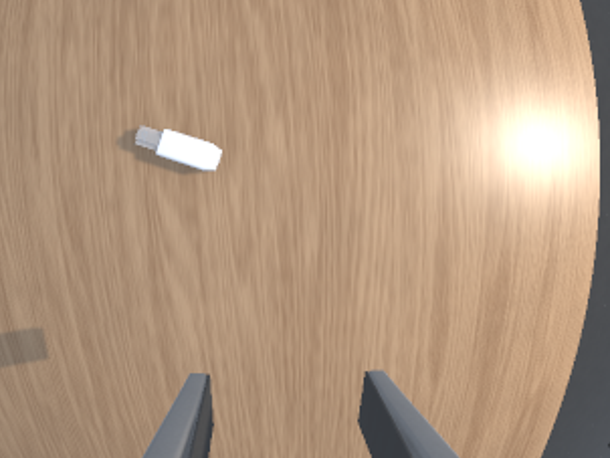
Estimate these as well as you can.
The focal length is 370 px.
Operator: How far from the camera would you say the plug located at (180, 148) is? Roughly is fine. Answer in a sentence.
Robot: The distance between the lens and the plug located at (180, 148) is 20 centimeters.
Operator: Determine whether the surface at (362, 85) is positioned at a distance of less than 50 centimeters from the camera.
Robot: Yes.
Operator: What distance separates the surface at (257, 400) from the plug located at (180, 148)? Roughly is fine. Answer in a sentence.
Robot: Taking depth into account, the surface at (257, 400) and the plug located at (180, 148) are 18 centimeters apart.
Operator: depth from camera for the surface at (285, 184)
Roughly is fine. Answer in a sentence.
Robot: The camera sees the surface at (285, 184) at a depth of 23 centimeters.
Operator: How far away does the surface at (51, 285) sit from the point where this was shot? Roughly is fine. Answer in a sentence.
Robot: Relative to the camera, the surface at (51, 285) sits at a depth of 21 centimeters.
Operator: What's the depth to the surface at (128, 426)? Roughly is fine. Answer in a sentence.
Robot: The distance from the camera to the surface at (128, 426) is 23 centimeters.
